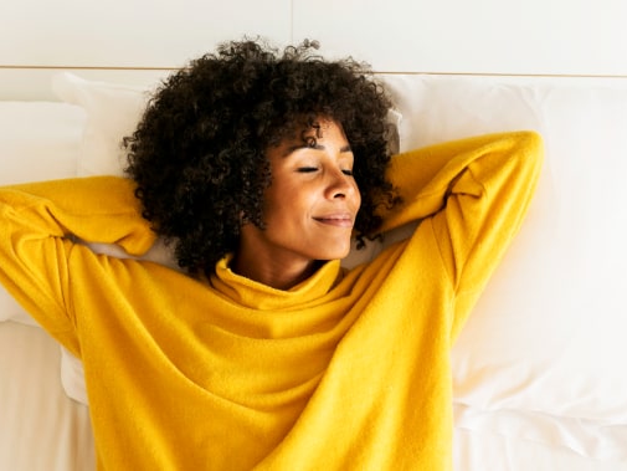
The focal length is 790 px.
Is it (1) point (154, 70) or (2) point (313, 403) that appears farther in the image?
(1) point (154, 70)

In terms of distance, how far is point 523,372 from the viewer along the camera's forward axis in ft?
3.88

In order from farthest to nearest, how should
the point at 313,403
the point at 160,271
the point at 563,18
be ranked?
the point at 563,18 > the point at 160,271 > the point at 313,403

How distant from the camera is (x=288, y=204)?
1166mm

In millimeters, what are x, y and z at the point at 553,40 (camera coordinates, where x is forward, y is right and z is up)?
(1534, 458, 373)

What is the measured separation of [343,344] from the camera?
111 cm

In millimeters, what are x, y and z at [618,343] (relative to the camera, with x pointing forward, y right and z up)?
(1175, 446, -158)

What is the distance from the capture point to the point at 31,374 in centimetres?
127

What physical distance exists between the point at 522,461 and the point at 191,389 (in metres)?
0.51

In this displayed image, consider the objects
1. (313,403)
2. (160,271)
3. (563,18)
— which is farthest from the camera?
(563,18)

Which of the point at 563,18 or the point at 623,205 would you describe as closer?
the point at 623,205

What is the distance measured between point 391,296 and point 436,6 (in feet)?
2.15

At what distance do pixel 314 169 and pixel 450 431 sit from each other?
1.38ft

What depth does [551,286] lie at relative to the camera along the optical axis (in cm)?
118

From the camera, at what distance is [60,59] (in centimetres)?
154

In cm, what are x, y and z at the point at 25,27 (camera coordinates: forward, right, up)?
(153, -56, 41)

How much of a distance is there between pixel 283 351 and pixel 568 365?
419 millimetres

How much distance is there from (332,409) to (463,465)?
0.26 metres

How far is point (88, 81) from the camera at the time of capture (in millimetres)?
1426

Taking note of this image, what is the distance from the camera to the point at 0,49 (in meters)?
1.54

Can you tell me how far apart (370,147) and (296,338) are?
35 centimetres

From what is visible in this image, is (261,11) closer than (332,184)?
No

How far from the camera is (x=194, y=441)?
1.09 metres
